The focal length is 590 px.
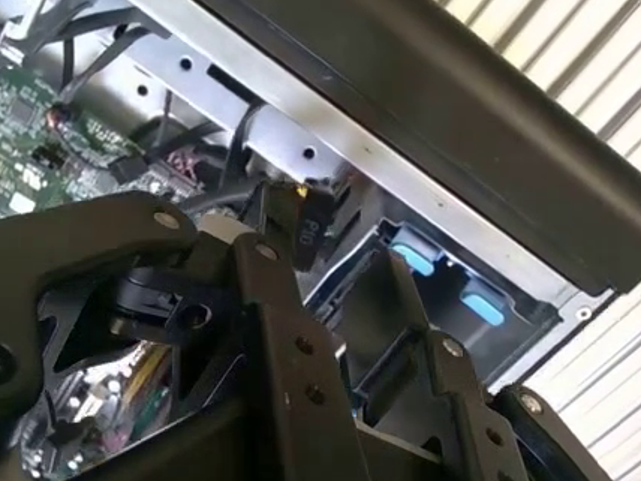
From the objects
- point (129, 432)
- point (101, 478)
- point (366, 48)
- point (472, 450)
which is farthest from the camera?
point (129, 432)

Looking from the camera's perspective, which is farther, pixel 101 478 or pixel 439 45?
pixel 439 45

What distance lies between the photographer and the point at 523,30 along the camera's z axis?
323 millimetres

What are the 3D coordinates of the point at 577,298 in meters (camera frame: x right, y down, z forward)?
(0.083, 0.019, 0.193)

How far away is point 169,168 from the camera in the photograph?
334mm

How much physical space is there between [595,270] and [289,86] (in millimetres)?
110

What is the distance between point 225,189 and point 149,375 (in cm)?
11.3

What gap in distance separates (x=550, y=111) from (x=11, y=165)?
29.9 centimetres

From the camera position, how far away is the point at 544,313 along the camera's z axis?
0.21m

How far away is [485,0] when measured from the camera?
31.9 cm

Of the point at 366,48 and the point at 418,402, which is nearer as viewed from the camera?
the point at 418,402

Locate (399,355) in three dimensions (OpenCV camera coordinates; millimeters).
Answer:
(16, 24, 122)

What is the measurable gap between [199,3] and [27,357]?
126mm

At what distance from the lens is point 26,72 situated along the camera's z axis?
1.064 ft

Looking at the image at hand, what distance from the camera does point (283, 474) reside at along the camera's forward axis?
66 mm

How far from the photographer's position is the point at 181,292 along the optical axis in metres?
0.10

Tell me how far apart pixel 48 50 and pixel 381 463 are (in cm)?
32.2

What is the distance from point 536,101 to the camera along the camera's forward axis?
175mm

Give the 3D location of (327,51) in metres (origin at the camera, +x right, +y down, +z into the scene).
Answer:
(0.002, -0.052, 0.168)

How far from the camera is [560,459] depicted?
0.10 meters

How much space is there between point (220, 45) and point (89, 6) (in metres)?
0.08

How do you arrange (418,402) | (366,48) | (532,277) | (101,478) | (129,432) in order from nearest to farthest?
(101,478) → (418,402) → (366,48) → (532,277) → (129,432)

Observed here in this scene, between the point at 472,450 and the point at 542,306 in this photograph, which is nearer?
the point at 472,450
